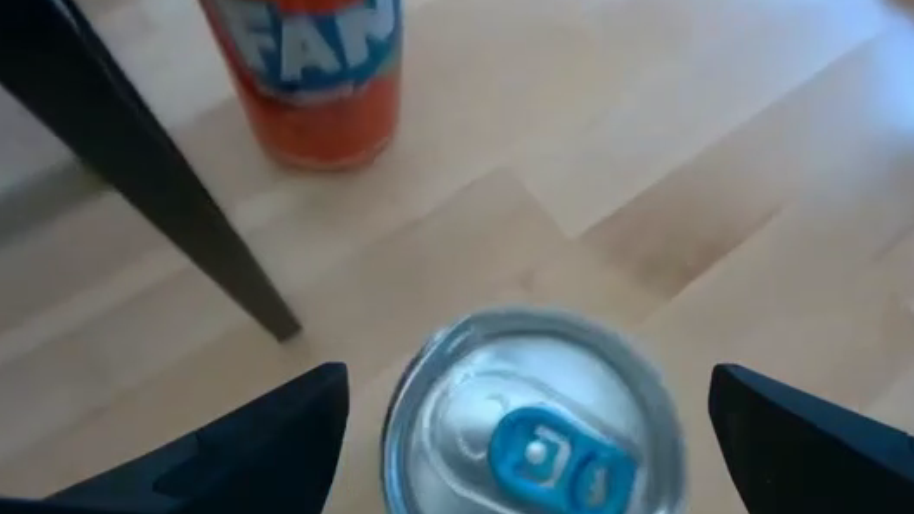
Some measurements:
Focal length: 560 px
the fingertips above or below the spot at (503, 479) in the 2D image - above
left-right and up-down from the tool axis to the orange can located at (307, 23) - 2.3 inches left; 2.8 inches up
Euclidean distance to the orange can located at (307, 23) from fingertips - 4.7 inches
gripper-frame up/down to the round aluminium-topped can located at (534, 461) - 0.1 inches down
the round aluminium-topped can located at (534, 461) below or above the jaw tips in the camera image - below
